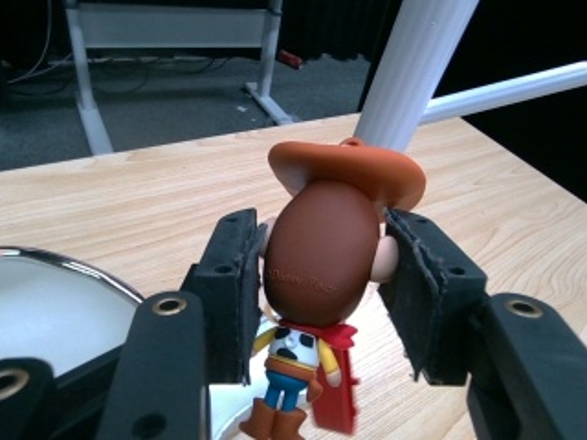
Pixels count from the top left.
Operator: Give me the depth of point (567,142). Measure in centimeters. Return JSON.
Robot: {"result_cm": 77.2}
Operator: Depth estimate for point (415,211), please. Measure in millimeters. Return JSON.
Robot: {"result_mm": 413}
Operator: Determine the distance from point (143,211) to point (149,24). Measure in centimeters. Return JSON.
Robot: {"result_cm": 144.1}
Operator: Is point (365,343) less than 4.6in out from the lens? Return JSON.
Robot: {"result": false}
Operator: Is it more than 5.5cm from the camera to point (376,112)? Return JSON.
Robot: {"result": true}
